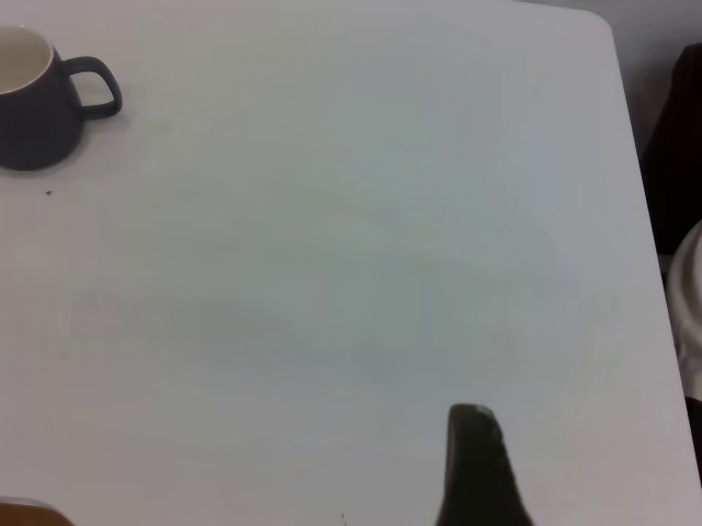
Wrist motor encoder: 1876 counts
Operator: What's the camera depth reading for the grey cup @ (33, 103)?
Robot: 49.1 centimetres
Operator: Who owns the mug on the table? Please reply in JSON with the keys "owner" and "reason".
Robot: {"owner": null, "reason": "The photo doesn't show who the mug belongs to."}
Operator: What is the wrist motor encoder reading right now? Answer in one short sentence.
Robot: The wrist motor encoder reads 1876 counts.
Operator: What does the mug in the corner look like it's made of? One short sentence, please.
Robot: It looks like it is made of glazed ceramic.
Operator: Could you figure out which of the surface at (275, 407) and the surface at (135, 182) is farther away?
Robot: the surface at (135, 182)
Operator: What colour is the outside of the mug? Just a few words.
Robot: Dark grey
